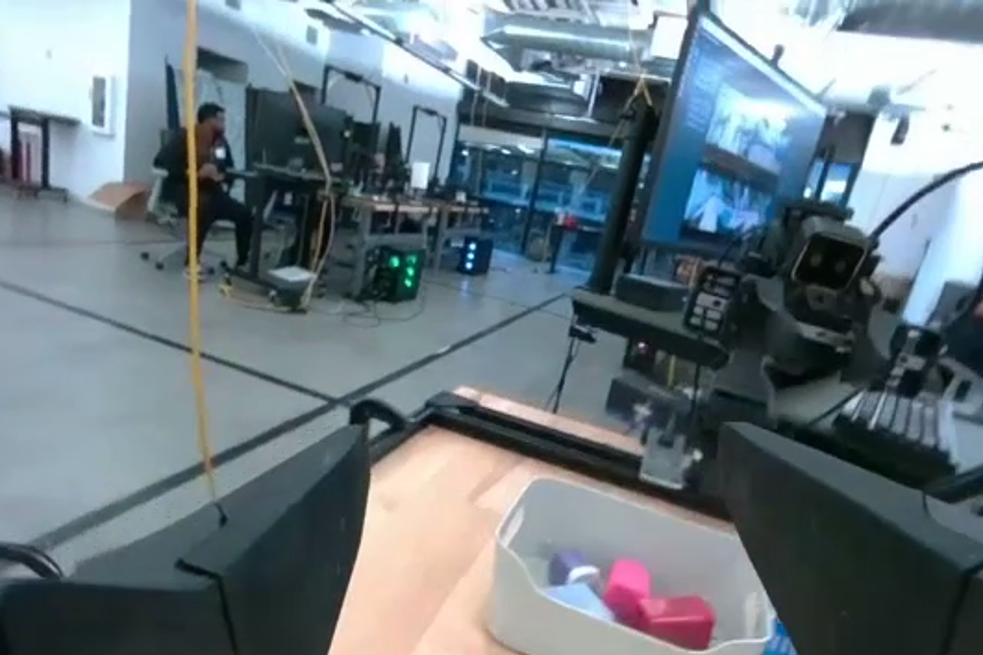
> Give the along-axis distance from the fingertip plane to the red block at (676,618). Answer in centimeters.
24.5
> up or down, tool frame, gripper line to the red block at (676,618), how far
Answer in centimeters.
down: 28.6
> Left or right of the gripper: the red block at (676,618)?
right
